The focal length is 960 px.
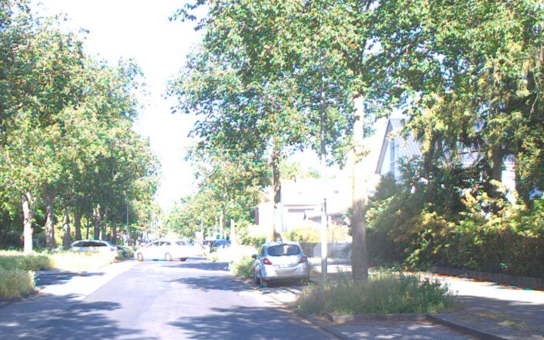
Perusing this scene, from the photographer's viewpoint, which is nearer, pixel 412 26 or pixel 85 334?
pixel 85 334

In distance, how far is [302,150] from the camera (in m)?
37.4

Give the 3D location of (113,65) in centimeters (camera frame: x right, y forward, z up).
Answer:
(-977, 5960, 614)

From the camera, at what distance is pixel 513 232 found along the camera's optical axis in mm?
28435

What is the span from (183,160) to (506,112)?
41.8m

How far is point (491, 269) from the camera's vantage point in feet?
100

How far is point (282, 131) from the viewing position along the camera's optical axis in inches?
1554

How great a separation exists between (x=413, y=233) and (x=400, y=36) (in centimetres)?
1496

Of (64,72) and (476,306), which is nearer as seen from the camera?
(476,306)

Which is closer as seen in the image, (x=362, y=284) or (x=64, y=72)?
(x=362, y=284)

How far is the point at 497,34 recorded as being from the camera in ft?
64.2

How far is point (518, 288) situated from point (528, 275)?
2409mm

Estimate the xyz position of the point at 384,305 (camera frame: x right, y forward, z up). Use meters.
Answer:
(2.24, 19.17, -2.56)

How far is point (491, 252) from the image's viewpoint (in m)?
30.7

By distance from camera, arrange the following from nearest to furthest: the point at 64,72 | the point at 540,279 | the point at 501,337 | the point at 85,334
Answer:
the point at 501,337
the point at 85,334
the point at 540,279
the point at 64,72

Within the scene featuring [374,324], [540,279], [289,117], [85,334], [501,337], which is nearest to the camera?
[501,337]

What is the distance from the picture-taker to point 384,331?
16.8 metres

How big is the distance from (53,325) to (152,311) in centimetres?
305

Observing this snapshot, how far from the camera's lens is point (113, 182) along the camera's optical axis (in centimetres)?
6697

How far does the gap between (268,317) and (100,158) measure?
131 ft

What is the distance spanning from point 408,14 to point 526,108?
11.2 meters

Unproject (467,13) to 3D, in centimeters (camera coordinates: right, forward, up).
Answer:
(404, 2053, 309)

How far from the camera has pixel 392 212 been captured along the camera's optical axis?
42.4 meters
